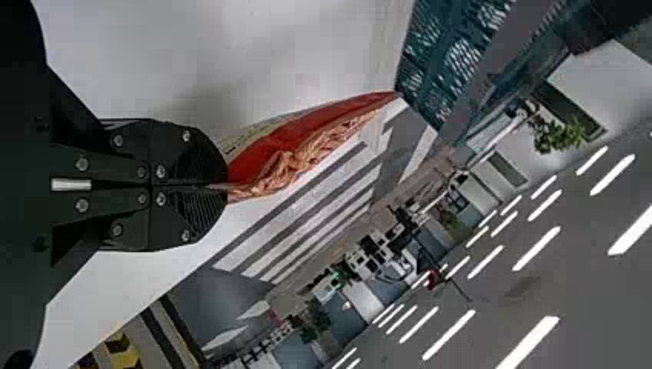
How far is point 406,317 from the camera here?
9905 mm

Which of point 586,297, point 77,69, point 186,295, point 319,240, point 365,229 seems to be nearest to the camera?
point 77,69

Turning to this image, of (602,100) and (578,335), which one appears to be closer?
(578,335)

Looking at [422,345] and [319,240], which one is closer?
[319,240]

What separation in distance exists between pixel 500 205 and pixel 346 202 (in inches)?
500.11

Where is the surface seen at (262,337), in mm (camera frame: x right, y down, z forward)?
(-2794, 6252, 13448)

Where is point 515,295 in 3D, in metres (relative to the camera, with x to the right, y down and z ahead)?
(2.956, 1.811, 5.311)

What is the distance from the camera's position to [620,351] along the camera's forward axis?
9.065ft

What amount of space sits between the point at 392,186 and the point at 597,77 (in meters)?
5.73

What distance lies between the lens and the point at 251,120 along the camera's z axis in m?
0.39

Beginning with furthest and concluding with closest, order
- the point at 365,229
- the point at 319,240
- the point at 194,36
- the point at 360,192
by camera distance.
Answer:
the point at 365,229
the point at 319,240
the point at 360,192
the point at 194,36

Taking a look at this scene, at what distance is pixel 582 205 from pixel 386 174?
466.4 centimetres

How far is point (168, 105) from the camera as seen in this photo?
293 millimetres

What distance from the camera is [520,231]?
858.4cm

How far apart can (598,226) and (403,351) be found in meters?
4.41

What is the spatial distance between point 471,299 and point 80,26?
7631mm

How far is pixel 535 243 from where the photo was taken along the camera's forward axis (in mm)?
6772

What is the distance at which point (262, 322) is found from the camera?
32.316ft

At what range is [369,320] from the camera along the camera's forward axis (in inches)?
544.94

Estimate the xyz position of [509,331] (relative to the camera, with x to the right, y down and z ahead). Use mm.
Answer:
(2348, 1954, 4360)

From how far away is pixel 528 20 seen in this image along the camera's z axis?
29.5 centimetres

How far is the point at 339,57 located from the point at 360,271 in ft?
31.85

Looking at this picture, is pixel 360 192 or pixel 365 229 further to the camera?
pixel 365 229
